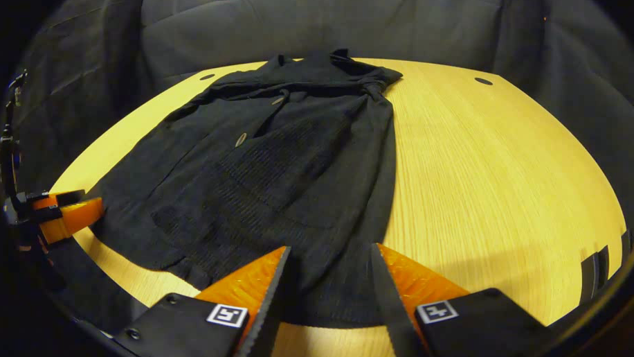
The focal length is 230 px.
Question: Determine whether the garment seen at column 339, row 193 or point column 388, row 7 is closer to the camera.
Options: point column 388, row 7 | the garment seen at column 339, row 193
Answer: the garment seen at column 339, row 193

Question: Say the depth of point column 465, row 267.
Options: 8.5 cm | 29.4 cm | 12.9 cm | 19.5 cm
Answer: 12.9 cm

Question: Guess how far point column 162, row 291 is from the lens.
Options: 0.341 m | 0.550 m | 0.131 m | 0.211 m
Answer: 0.131 m

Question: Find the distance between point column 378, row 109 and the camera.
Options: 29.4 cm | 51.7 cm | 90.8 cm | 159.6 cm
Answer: 29.4 cm

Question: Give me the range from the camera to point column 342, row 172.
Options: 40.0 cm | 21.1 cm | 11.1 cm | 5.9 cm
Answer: 21.1 cm

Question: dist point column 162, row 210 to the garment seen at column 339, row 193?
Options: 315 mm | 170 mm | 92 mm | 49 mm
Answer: 170 mm

